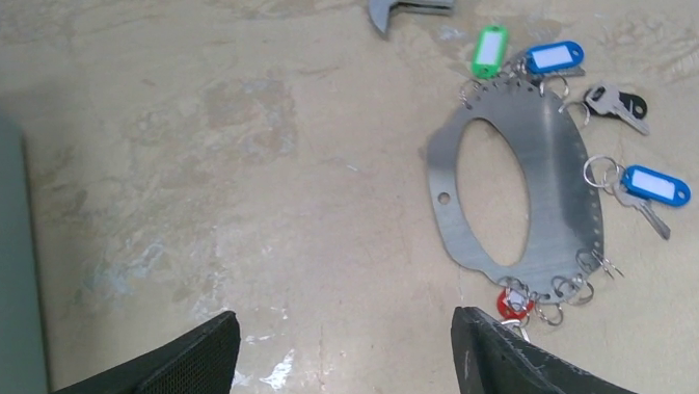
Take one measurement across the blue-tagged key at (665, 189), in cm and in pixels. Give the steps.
Actual size: about 5.0 cm
Endpoints: (622, 175), (690, 198)
Size in the image = sqrt((690 - 622)^2 + (198 - 175)^2) = 72 px
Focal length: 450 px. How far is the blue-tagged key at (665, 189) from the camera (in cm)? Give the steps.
Distance = focal length * actual size / size in the image = 450 * 5.0 / 72 = 31.2 cm
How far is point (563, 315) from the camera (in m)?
0.31
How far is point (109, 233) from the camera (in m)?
0.35
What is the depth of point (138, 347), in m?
0.33
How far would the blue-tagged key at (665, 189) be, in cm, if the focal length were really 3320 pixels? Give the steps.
Distance = focal length * actual size / size in the image = 3320 * 5.0 / 72 = 230.6 cm
